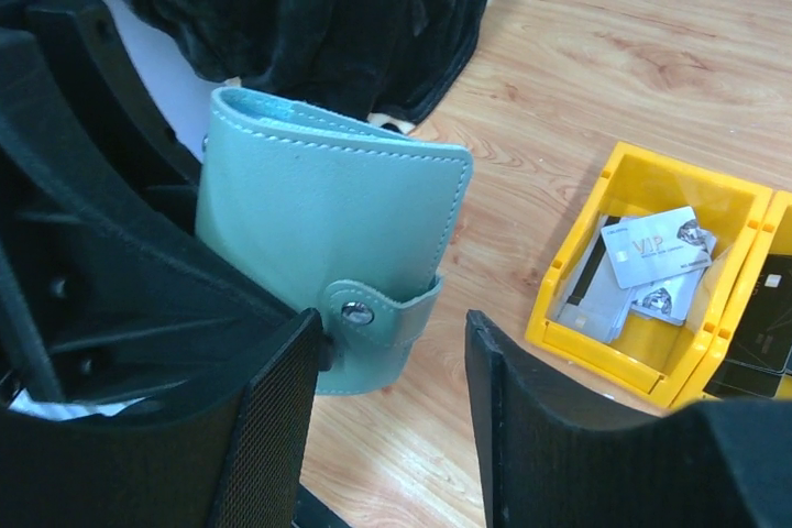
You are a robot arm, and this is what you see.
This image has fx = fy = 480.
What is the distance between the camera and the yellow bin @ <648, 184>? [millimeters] 410mm
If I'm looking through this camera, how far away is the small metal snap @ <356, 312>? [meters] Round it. 0.15m
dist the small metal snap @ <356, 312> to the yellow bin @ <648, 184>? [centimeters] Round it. 35cm
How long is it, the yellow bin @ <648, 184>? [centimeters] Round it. 18cm
